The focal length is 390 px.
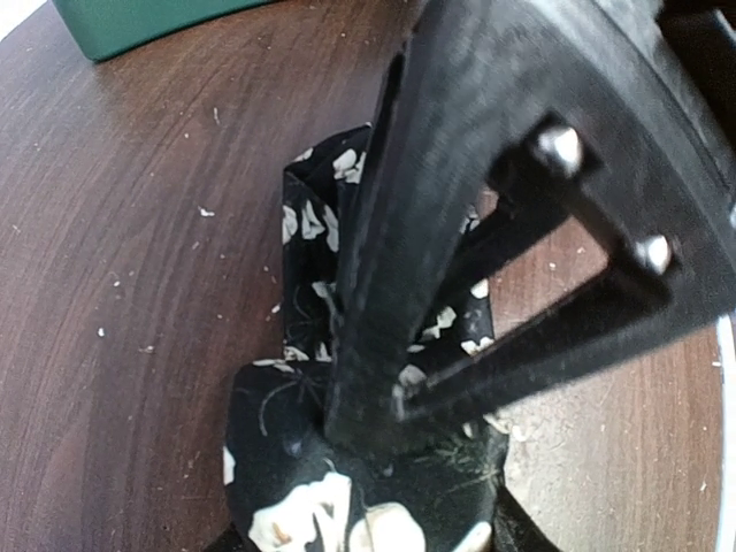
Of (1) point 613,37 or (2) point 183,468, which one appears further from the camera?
(2) point 183,468

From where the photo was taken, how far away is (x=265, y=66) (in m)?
0.195

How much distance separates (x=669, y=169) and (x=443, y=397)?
0.162 ft

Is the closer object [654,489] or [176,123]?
[654,489]

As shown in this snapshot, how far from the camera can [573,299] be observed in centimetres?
6.1

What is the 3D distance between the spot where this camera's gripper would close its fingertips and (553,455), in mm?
65

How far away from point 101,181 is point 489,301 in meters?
0.192

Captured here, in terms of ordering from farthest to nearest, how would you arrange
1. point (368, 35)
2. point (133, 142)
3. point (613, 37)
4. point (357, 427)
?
point (368, 35) → point (133, 142) → point (357, 427) → point (613, 37)

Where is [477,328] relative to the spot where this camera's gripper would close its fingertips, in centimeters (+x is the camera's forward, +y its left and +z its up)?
(3.5, -3.3, 3.8)

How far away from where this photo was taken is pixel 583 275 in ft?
0.484

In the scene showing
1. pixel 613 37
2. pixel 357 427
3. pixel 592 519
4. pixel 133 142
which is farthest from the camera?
pixel 133 142

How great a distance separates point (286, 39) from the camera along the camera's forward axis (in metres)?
0.208

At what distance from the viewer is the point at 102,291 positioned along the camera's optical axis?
0.439 feet

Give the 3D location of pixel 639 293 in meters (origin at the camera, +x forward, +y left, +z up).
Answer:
(0.051, -0.041, -0.001)

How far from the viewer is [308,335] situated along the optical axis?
0.126 metres

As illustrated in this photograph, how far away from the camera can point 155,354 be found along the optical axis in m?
0.125

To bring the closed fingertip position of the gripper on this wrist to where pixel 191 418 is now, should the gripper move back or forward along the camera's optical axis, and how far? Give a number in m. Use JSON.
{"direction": "forward", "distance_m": 0.024}

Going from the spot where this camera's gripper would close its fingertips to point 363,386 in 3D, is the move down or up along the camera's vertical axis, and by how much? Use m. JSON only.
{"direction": "up", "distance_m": 0.036}

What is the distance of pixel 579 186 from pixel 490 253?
6.6 cm

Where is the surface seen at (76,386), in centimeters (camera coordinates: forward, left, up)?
(11.7, 11.9, -3.9)

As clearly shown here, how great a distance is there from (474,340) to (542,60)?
105mm

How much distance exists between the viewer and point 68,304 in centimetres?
13.0

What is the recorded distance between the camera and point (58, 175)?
159 millimetres

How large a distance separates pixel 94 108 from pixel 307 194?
0.585 ft

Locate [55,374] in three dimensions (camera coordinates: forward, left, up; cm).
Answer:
(11.8, 13.3, -3.6)

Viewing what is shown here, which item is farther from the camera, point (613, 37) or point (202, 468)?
point (202, 468)

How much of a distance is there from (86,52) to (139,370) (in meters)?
0.248
